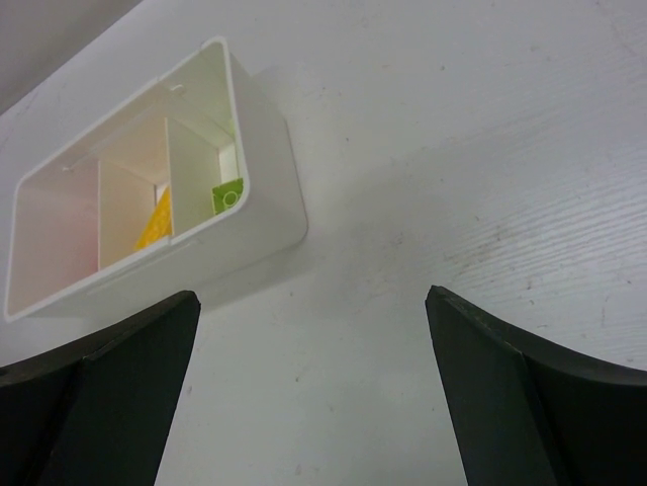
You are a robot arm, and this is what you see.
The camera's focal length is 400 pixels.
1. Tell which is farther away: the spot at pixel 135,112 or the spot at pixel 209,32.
spot at pixel 209,32
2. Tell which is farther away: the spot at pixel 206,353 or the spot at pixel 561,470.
spot at pixel 206,353
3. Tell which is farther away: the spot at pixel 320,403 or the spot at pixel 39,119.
spot at pixel 39,119
